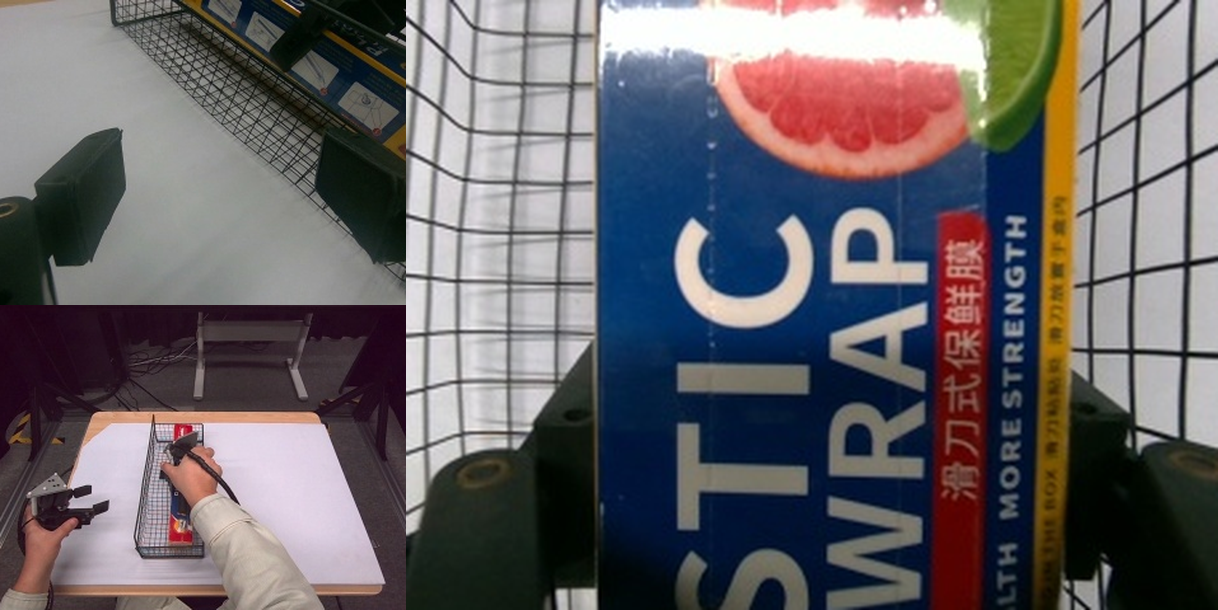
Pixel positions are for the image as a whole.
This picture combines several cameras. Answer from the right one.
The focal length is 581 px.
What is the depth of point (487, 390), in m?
0.157
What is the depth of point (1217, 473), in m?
0.064
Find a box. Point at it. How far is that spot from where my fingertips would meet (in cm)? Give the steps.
Where the fingertips would meet: at (801, 352), depth: about 11.2 cm
Box: at (820, 331), depth: about 5.7 cm
Forward = object depth - fingertip depth = 5.7 - 11.2 = -5.5 cm
Right of the fingertips: about -0.3 cm
Down from the fingertips: about -0.5 cm
Straight-line distance = sqrt(forward^2 + right^2 + down^2) = sqrt((-5.5)^2 + (-0.3)^2 + (-0.5)^2) = 5.5 cm
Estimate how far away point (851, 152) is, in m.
0.055
